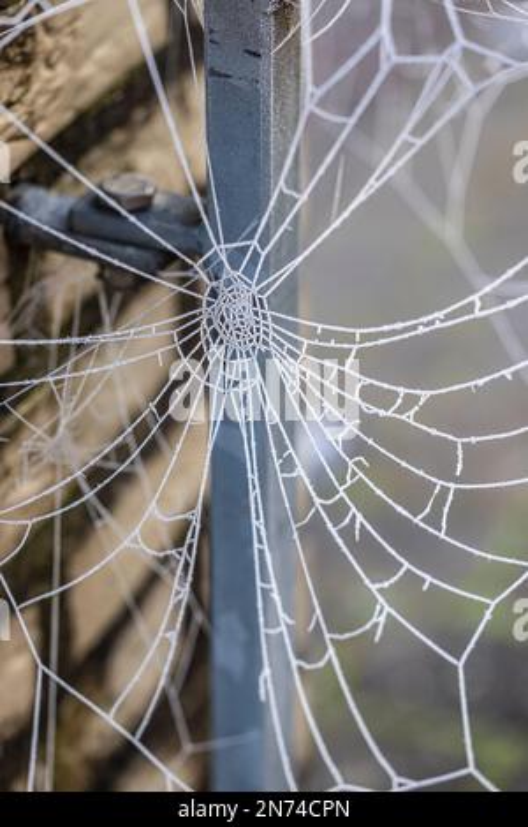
Q1. How far into the scene is the rusty bolt, counting from the camera? (in centimetres)
A1. 66.0 centimeters

Q2. depth from camera for pixel (102, 336)
(in centimetres)
A2. 68.0 centimeters

Q3. depth from camera for pixel (238, 312)
(in centimetres)
A3. 63.5 centimeters

Q4. Give me the depth of pixel (183, 377). (in centimetres)
A4. 66.2 centimeters

Q5. Give the depth of pixel (472, 46) relative to the camera. (in centimetres)
A5. 58.4 centimeters

